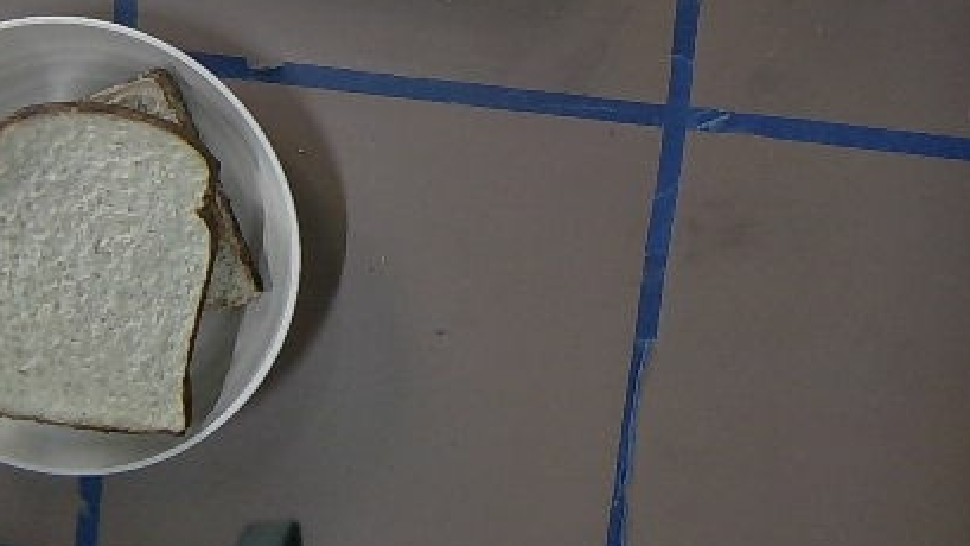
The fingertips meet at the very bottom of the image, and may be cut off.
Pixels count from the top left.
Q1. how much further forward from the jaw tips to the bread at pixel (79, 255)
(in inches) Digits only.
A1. 11.5

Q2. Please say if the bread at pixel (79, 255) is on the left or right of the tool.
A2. left

